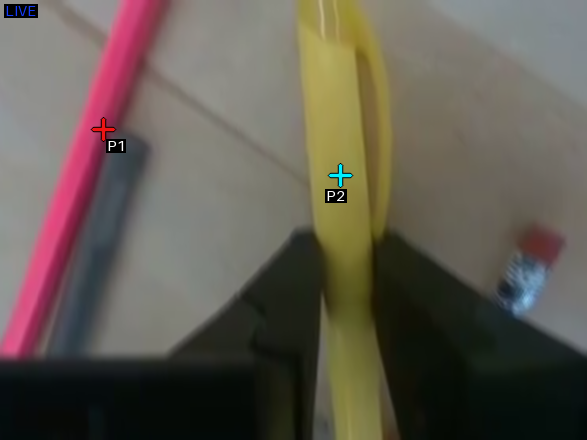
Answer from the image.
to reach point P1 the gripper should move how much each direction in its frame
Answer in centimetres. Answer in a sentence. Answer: Using the gripper's own axes, the move from the fingertips to point P1 is 5.4 cm left, 2.1 cm up and 1.7 cm forward.
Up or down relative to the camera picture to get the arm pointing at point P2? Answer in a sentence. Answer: In my own camera frame, to point at point P2 I have to go up.
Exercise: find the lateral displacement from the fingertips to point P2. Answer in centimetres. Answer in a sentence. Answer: Compared with the fingertips, point P2 sits off to the side by 0.2 cm left.
